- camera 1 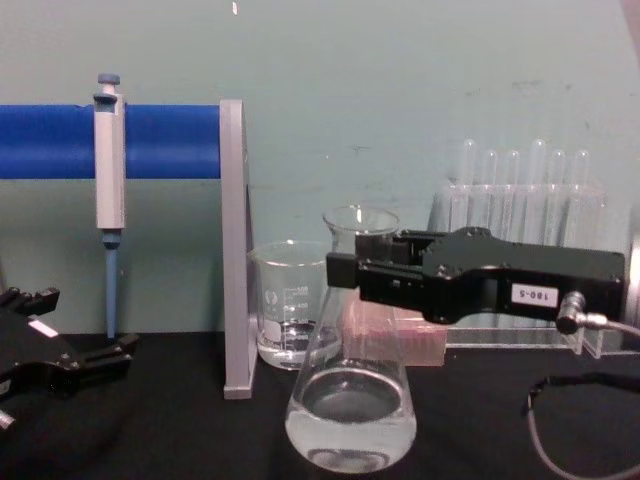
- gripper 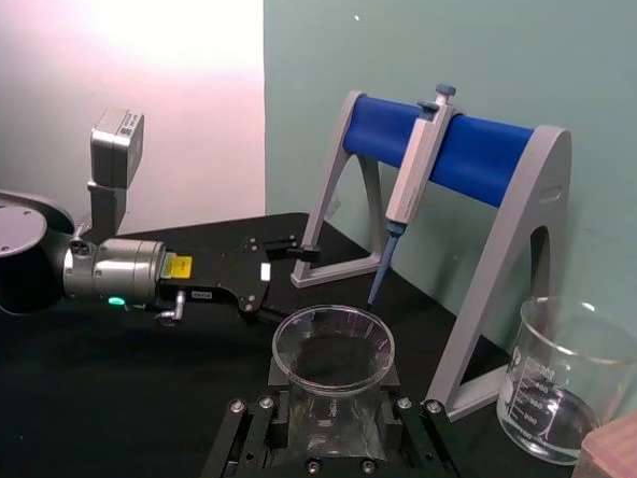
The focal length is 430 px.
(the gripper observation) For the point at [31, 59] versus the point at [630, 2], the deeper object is the point at [31, 59].
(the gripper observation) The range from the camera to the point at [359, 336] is 0.173 m.
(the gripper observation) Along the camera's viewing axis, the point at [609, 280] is 0.389 m out.
